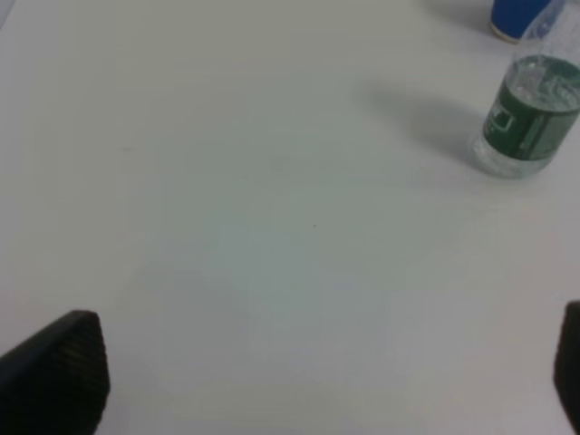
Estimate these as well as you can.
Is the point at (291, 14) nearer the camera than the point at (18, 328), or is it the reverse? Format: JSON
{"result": "point at (18, 328)"}

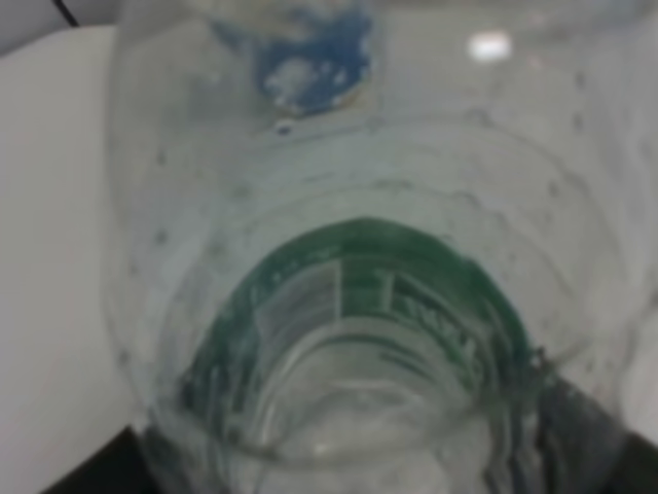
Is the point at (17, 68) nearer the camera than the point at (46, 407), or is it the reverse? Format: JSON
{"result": "point at (46, 407)"}

